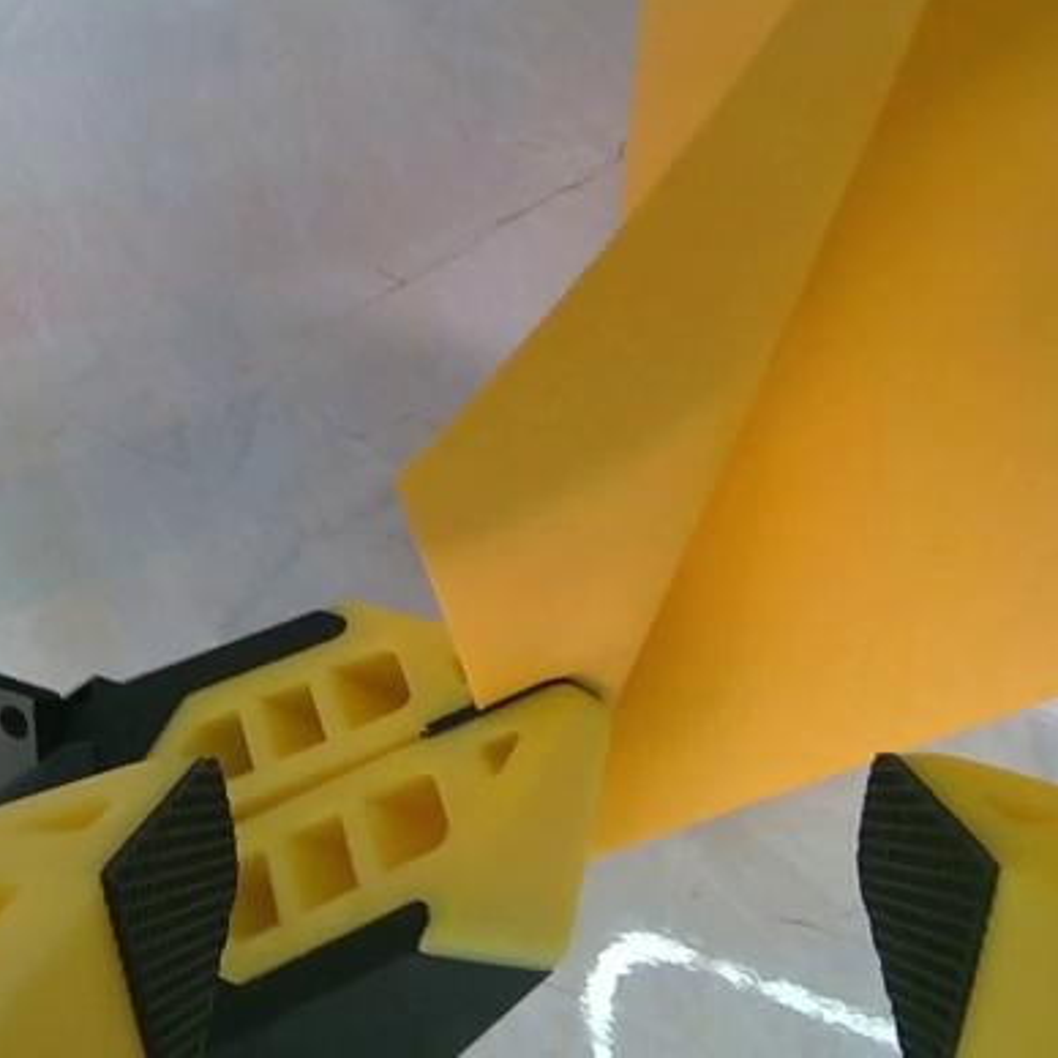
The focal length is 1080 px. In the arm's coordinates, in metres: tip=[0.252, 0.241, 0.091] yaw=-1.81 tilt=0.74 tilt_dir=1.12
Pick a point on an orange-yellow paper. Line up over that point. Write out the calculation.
Orange-yellow paper: at (1010, 473)
Going straight down, the gripper lands at: (921, 523)
Offset right in the image: about 0.011 m
Offset up in the image: about 0.010 m
Image right, in the arm's axes = (cos(yaw), sin(yaw)) = (cos(-1.81), sin(-1.81)) = (-0.237, -0.972)
Image up, in the arm's axes = (-sin(yaw), cos(yaw)) = (0.972, -0.237)
Move = offset right * image right + offset up * image up = 0.011 * (-0.237, -0.972) + 0.010 * (0.972, -0.237) = (0.007, -0.013) m
New position = tip + move = (0.252, 0.241) + (0.007, -0.013) = (0.259, 0.228) m
Distance to move = sqrt(0.007^2 + (-0.013)^2) = 0.015 m
Lined up before the move (within 0.02 m)? 0.015 < 0.02, so yes
